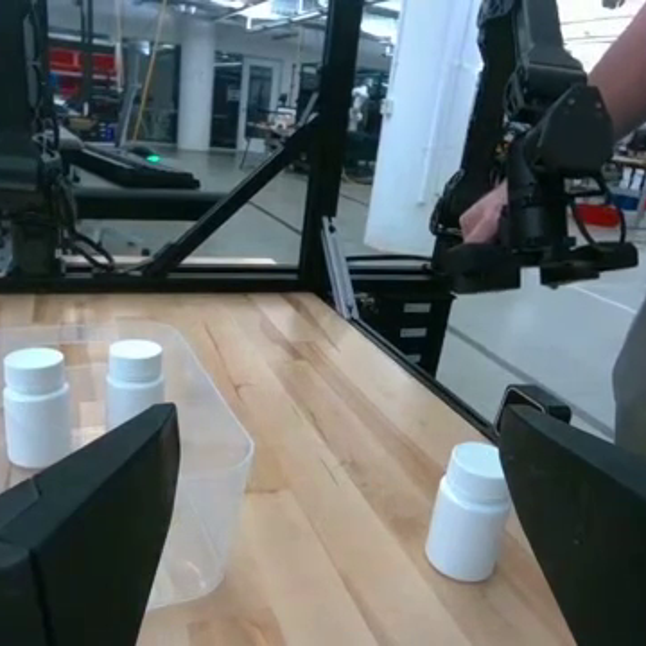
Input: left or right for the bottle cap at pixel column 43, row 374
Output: left
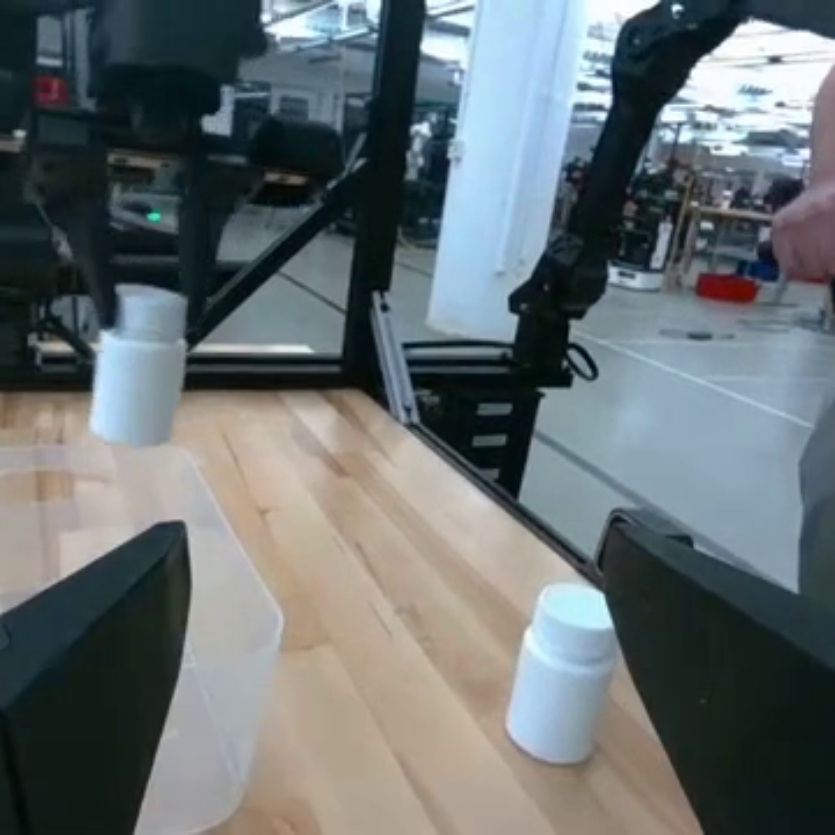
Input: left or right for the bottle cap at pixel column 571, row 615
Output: right
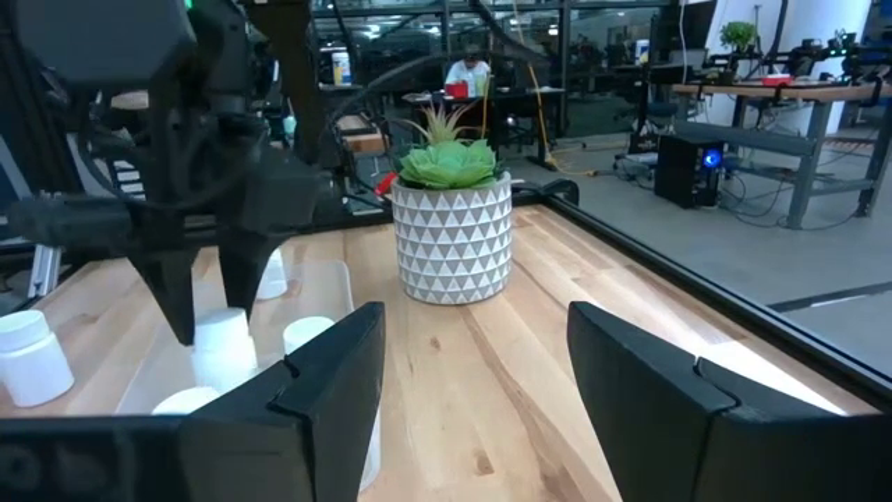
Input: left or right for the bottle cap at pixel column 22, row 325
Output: left
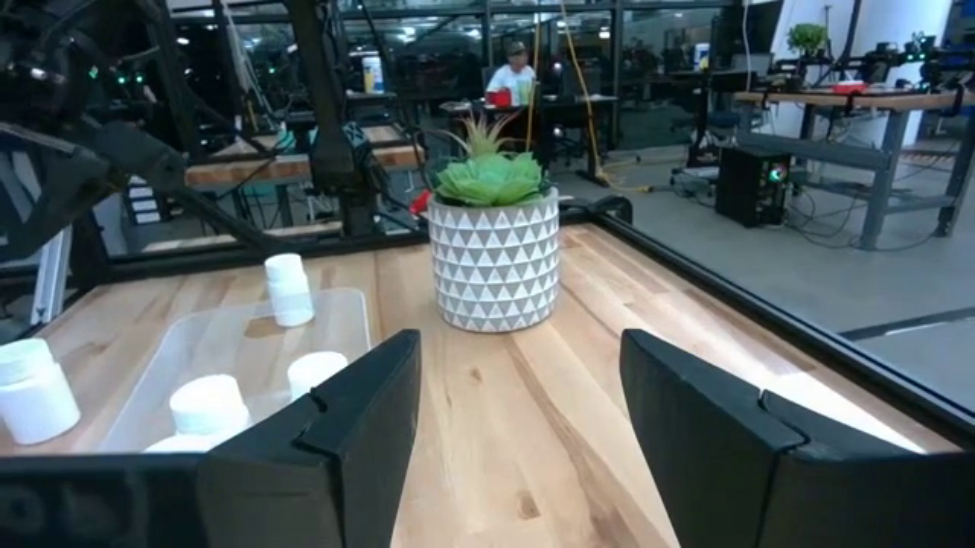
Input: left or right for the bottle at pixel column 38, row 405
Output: left
